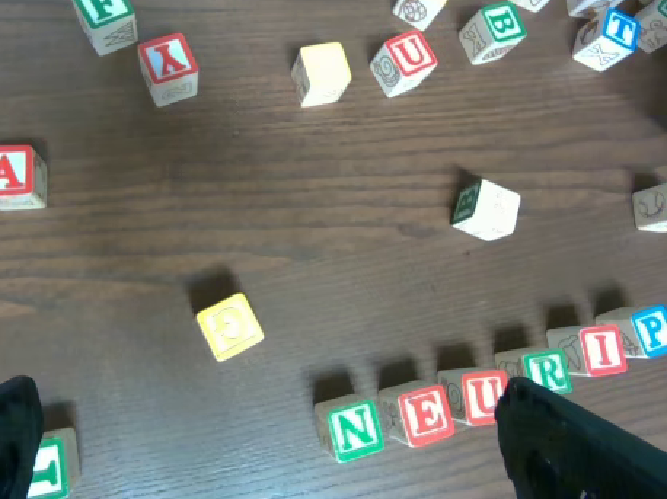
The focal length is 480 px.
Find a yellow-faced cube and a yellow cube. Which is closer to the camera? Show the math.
Yellow-faced cube: pixel (230, 329), depth ≈ 27.0 cm
Yellow cube: pixel (322, 76), depth ≈ 31.1 cm
Compare the depths: 27.0 < 31.1
Closer: yellow-faced cube
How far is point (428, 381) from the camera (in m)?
0.314
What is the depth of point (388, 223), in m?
0.332
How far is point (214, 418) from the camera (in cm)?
28.7
